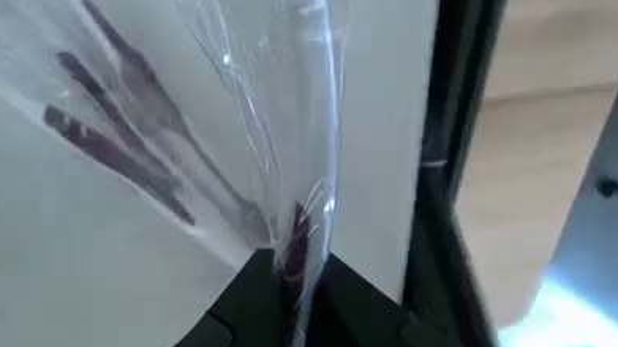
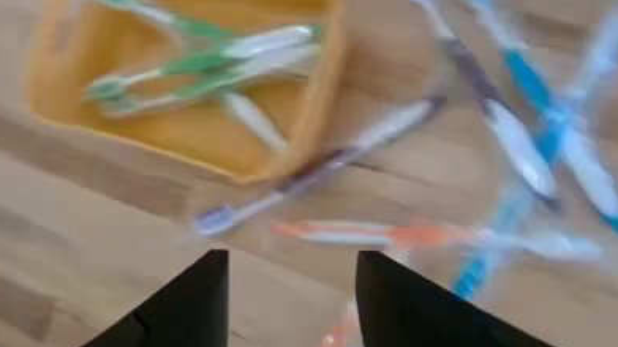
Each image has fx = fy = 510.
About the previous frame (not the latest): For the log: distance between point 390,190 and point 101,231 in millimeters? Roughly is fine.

105

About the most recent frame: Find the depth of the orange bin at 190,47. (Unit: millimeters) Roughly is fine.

359

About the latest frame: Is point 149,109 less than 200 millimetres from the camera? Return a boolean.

false

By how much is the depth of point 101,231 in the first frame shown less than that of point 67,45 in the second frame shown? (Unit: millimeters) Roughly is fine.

177

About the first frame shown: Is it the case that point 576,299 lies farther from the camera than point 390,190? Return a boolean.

true

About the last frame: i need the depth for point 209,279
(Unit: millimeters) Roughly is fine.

85

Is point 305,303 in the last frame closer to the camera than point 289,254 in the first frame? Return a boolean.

false

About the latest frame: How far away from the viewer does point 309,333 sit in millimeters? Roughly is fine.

327

